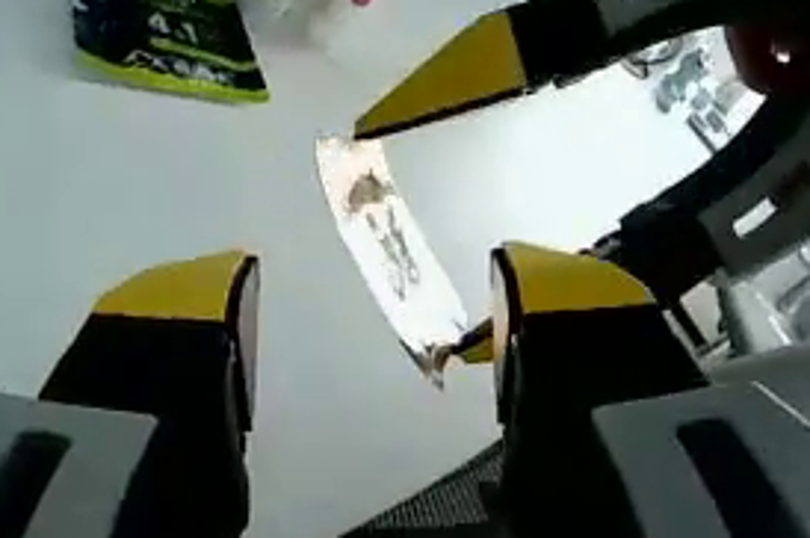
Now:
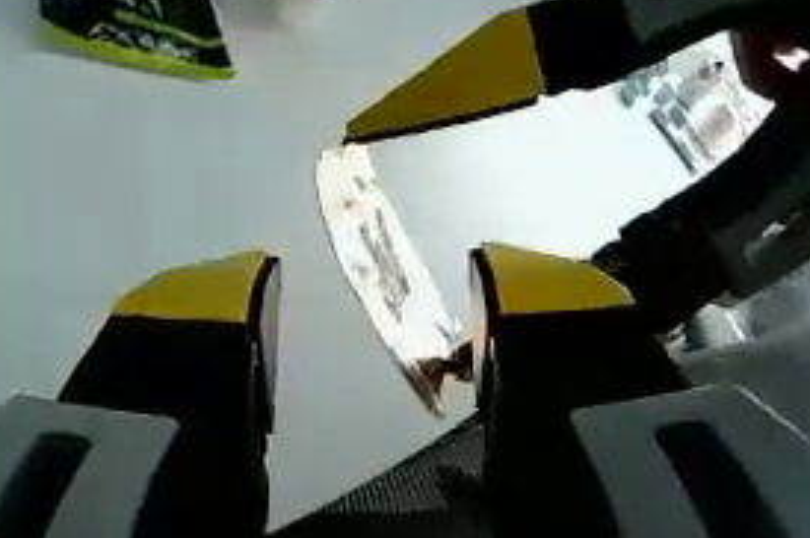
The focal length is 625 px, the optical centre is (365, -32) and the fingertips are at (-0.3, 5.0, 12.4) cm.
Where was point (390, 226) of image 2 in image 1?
[403, 222]
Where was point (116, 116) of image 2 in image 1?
[150, 142]
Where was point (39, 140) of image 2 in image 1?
[76, 167]
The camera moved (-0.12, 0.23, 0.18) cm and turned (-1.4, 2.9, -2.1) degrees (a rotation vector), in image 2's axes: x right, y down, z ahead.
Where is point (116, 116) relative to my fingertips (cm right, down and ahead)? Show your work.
In image 1: (150, 142)
Lens distortion: too large to triangulate
Depth by eye ~ 26.4 cm
Right of the camera ~ -11.4 cm
Down from the camera ~ 6.8 cm
Offset = (right, down, depth) - fingertips = (-11.4, 6.8, 26.4) - (-0.3, 5.0, 12.4) = (-11.1, 1.8, 14.0) cm
Would the fingertips close on that exact spot? no
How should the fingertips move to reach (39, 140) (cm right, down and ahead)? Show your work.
In image 1: (76, 167)
Lens distortion: too large to triangulate
Depth by eye ~ 22.4 cm
Right of the camera ~ -13.3 cm
Down from the camera ~ 7.0 cm
Offset = (right, down, depth) - fingertips = (-13.3, 7.0, 22.4) - (-0.3, 5.0, 12.4) = (-13.0, 2.0, 10.0) cm
Would the fingertips close on that exact spot? no
